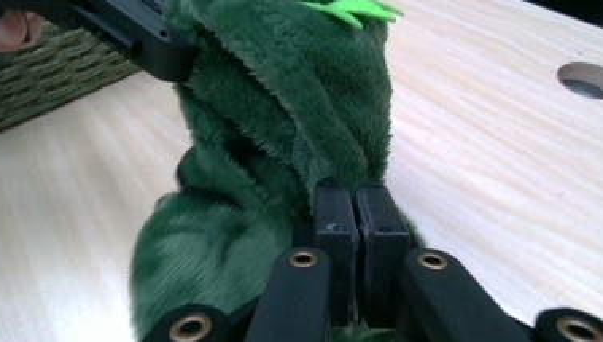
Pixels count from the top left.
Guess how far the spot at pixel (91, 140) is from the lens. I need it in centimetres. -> The depth is 28.4 cm.
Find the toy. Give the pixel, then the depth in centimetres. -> (295, 107), 9.5 cm
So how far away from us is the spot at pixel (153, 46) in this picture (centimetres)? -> 13.2 cm from the camera.
